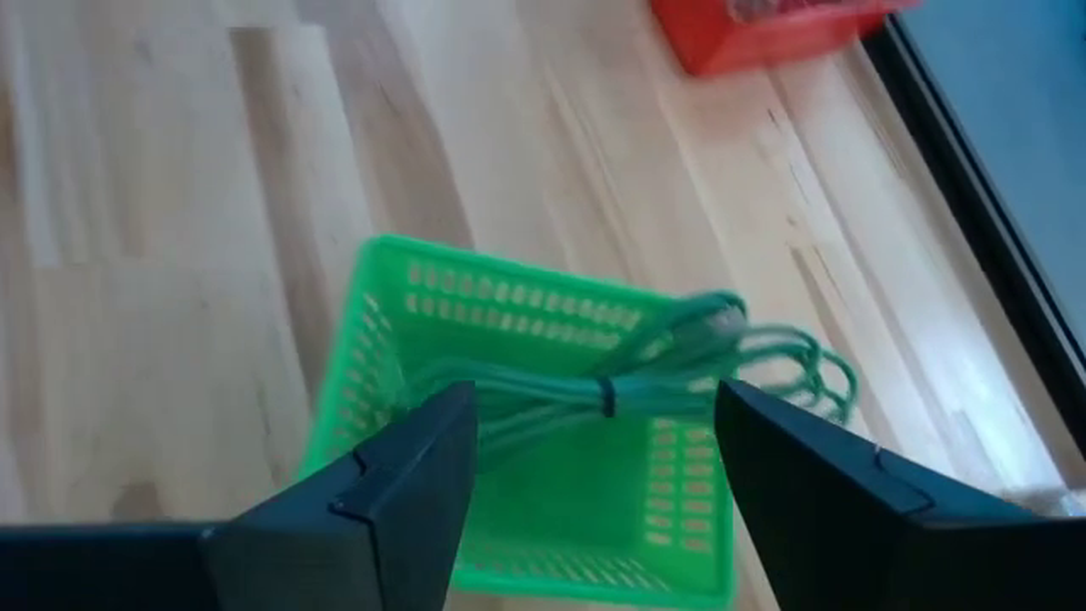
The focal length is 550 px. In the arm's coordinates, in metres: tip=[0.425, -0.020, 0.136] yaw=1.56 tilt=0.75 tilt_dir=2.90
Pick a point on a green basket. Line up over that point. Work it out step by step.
Green basket: pixel (508, 443)
Spot straight below the gripper: (521, 455)
Offset right in the image: about -0.005 m
Offset up in the image: about 0.003 m
Image right, in the arm's axes = (cos(yaw), sin(yaw)) = (cos(1.56), sin(1.56)) = (0.011, 1.000)
Image up, in the arm's axes = (-sin(yaw), cos(yaw)) = (-1.000, 0.011)
Move = offset right * image right + offset up * image up = -0.005 * (0.011, 1.000) + 0.003 * (-1.000, 0.011) = (-0.003, -0.005) m
Target = tip + move = (0.425, -0.020) + (-0.003, -0.005) = (0.422, -0.025) m
Length of the move = sqrt((-0.003)^2 + (-0.005)^2) = 0.006 m
Already lined up (within 0.02 m)? 0.006 < 0.02, so yes
